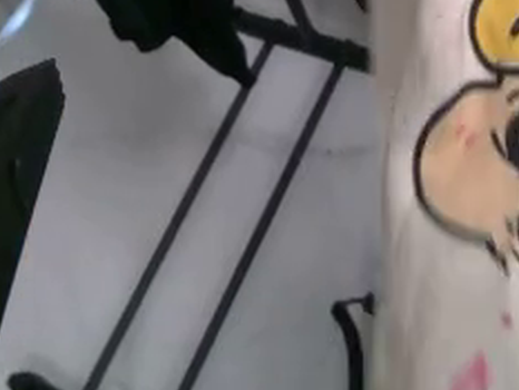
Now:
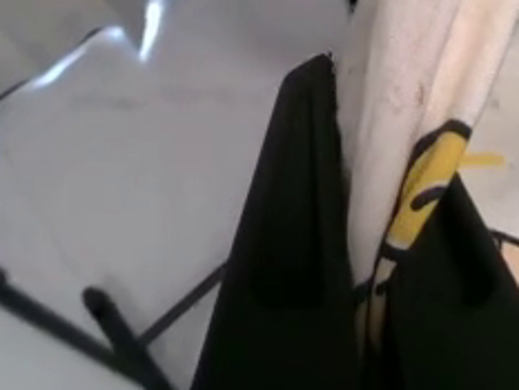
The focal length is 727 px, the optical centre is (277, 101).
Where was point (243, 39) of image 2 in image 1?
[72, 82]
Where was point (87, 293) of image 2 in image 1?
[14, 380]
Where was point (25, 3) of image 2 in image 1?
out of view
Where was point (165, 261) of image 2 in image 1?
[77, 319]
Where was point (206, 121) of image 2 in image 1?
[65, 173]
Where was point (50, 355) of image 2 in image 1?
out of view
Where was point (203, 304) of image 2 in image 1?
[127, 342]
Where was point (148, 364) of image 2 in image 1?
out of view
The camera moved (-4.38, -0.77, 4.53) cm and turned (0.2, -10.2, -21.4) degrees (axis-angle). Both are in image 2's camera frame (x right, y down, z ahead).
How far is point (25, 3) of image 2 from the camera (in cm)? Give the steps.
Same point in image 1: out of view, so can't triangulate
Estimated depth: about 135.6 cm
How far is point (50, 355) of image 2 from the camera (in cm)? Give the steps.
Same point in image 1: out of view, so can't triangulate
Estimated depth: about 114.9 cm
